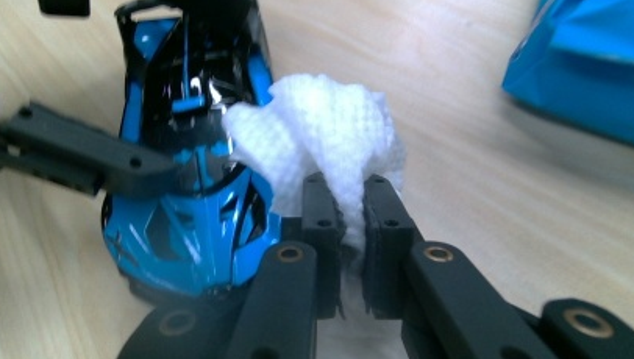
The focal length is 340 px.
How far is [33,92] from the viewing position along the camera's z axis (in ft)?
0.61

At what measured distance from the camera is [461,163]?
0.454ft

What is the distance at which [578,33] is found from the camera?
0.11 metres

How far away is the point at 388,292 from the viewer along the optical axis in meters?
0.07

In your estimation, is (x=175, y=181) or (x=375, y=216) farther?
(x=175, y=181)

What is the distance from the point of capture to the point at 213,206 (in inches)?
4.27

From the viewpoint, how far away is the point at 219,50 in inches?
5.57

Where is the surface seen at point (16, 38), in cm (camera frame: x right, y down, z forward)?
(-19.7, -9.3, 21.9)

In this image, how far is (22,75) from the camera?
0.20 meters

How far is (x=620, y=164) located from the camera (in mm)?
132

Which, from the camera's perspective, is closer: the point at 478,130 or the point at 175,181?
the point at 175,181

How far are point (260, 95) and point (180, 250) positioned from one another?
0.206 feet

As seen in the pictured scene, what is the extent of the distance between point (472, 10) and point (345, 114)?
153 mm

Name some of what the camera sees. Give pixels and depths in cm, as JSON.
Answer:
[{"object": "crumpled white wet wipe", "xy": [327, 136], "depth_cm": 8.7}, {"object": "glossy blue-and-black toy car", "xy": [189, 159], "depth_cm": 11.5}]

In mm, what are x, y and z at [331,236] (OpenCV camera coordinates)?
(3, 12, 71)

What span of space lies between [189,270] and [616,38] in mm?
151

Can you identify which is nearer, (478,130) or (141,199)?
(141,199)

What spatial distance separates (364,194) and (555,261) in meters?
0.08
